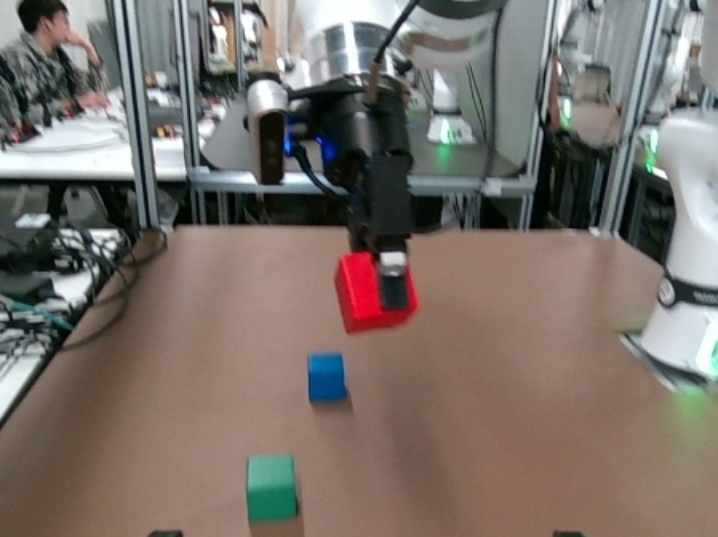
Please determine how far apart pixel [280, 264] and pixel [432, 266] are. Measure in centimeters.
33.6
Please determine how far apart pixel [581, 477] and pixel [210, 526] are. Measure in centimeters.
43.9
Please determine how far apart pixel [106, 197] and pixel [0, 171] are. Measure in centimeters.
32.9
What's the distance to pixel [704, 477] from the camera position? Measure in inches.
28.7
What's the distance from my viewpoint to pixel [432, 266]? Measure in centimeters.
139.4
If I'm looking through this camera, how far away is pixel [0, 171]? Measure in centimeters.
220.7
